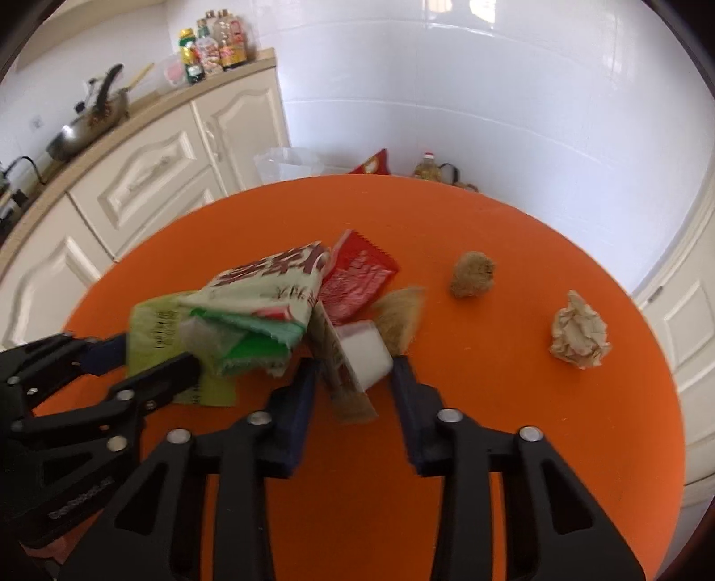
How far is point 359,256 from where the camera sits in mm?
155

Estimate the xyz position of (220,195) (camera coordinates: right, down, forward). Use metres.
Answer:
(-0.422, -0.321, 0.784)

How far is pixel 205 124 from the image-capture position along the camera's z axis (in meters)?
0.610

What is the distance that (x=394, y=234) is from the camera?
0.601ft

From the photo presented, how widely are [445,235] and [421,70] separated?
0.800 meters

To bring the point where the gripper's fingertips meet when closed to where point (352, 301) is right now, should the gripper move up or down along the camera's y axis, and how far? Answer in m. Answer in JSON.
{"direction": "up", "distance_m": 0.033}

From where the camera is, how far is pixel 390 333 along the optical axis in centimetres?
12.4

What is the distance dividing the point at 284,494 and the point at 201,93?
0.883 metres

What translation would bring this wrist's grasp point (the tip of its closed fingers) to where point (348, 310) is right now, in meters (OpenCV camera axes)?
(-0.002, -0.029, 0.005)

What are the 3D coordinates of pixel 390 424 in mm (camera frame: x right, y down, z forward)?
(18, 58, 112)

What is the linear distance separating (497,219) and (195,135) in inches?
31.26

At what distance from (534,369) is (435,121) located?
0.895m

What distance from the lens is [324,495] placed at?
9.4cm

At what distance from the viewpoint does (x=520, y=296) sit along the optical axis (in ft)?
0.481

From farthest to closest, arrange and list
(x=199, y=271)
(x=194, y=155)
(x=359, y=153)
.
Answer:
(x=359, y=153), (x=194, y=155), (x=199, y=271)

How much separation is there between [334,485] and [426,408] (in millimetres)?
55

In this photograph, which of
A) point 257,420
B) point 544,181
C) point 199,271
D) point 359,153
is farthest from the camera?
point 359,153

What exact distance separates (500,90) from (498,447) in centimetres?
92.6

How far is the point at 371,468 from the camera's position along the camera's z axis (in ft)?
0.330

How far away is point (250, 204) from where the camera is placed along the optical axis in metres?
0.219

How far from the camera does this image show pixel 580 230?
0.778 metres

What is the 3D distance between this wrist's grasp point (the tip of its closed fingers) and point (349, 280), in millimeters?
47

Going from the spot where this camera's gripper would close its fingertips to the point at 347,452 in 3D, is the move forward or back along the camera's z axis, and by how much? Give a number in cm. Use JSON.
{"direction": "back", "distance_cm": 2.4}

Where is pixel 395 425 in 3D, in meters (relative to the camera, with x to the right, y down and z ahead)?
(0.020, 0.058, 0.111)

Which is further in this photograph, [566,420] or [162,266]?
[162,266]

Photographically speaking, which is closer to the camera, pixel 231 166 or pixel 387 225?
pixel 387 225
